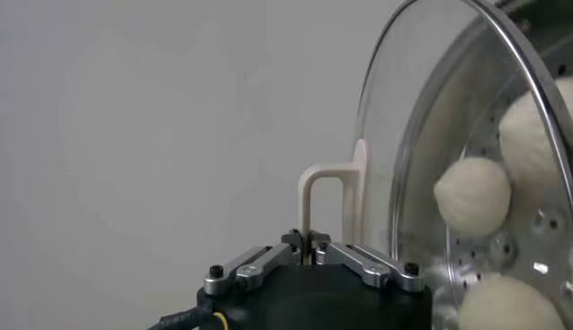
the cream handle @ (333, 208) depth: 568 millimetres
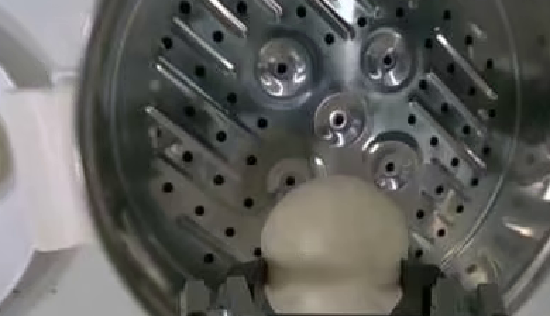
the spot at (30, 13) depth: 388 millimetres
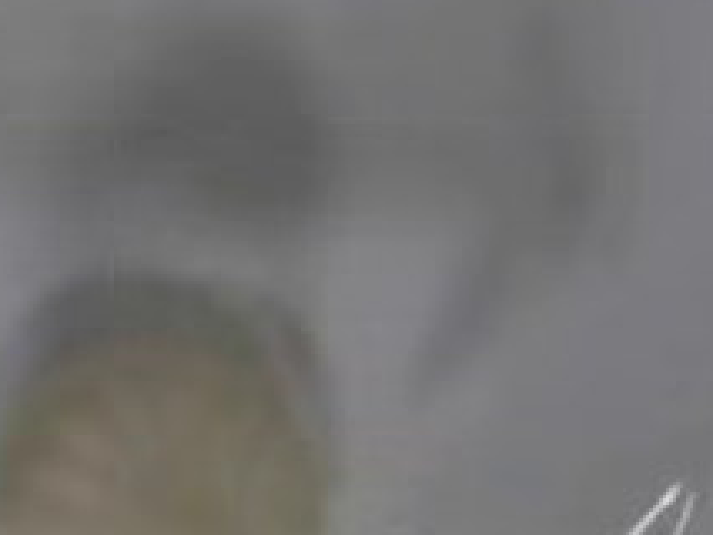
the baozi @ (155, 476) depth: 269 millimetres
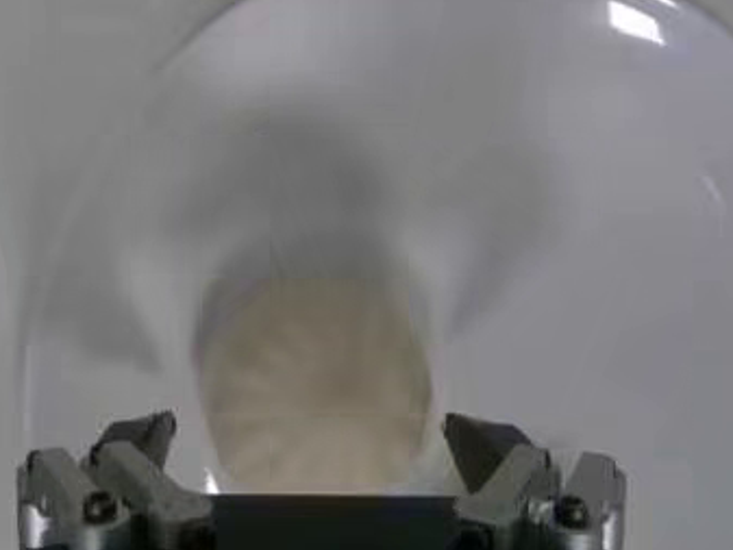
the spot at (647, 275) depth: 296 millimetres
